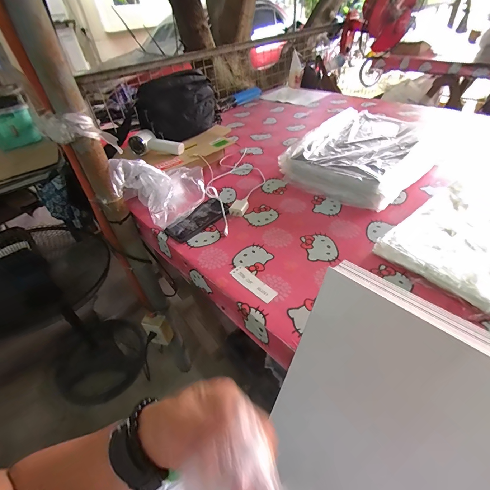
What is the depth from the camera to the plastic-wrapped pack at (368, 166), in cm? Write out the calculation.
Edges: (291, 145), (428, 171)
Physical span parallel to the image plane ≈ 39.4 cm
Span in the image = √((428 − 291)² + (171 − 145)²) = 139 px
Focal length ≈ 280 px
Distance = focal length × physical span ÷ span in the image = 280 × 39.4 ÷ 139 = 79.4 cm
